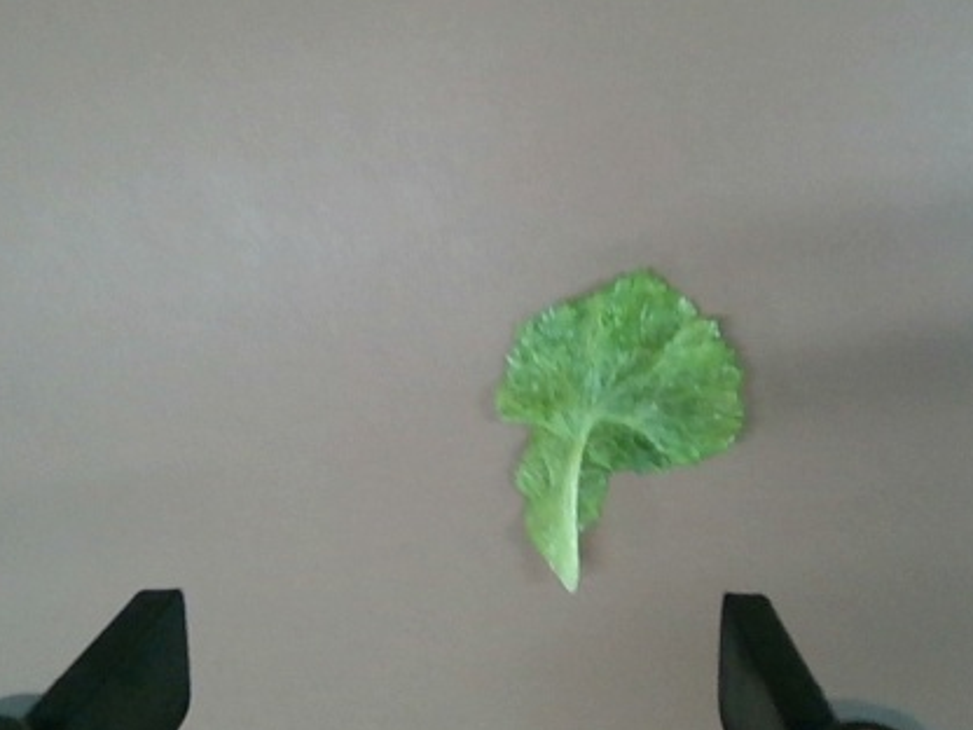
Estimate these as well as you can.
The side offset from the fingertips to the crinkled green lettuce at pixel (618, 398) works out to 3 inches right.
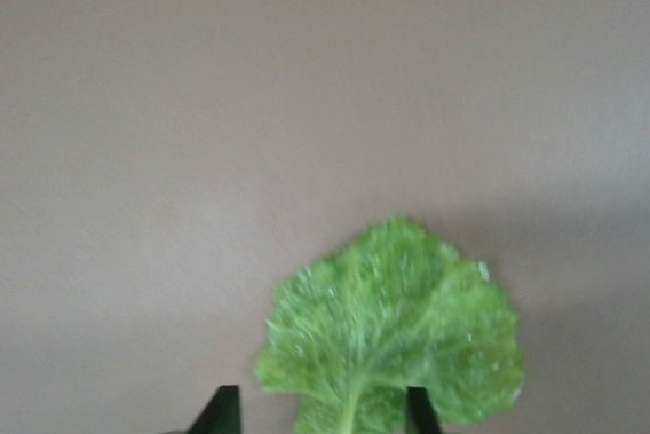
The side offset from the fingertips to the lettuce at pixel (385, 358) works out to 1 inch right.
